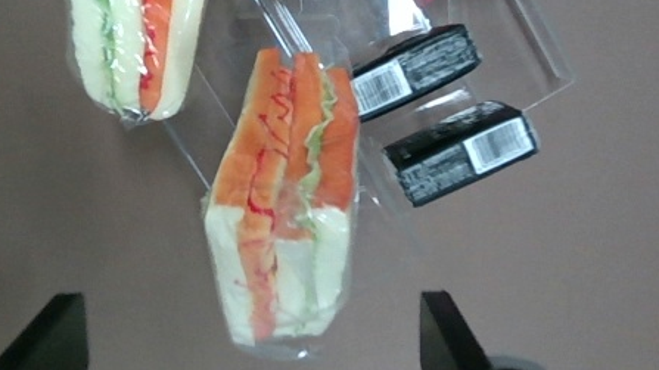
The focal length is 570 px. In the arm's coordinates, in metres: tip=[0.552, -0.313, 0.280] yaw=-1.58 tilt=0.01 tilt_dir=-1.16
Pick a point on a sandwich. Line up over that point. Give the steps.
Sandwich: at (280, 196)
Spot straight below the gripper: (264, 249)
Gap right in the picture ≈ 0.006 m
Gap up in the picture ≈ 0.017 m
Picture right, in the arm's axes = (cos(yaw), sin(yaw)) = (cos(-1.58), sin(-1.58)) = (-0.009, -1.000)
Picture up, in the arm's axes = (-sin(yaw), cos(yaw)) = (1.000, -0.009)
Move = gap right × picture right + gap up × picture up = 0.006 × (-0.009, -1.000) + 0.017 × (1.000, -0.009) = (0.017, -0.006) m
Target = tip + move = (0.552, -0.313) + (0.017, -0.006) = (0.569, -0.319) m
Length of the move = √(0.017² + (-0.006)²) = 0.018 m
Lined up before moving (within 0.02 m)? 0.018 < 0.02, so yes
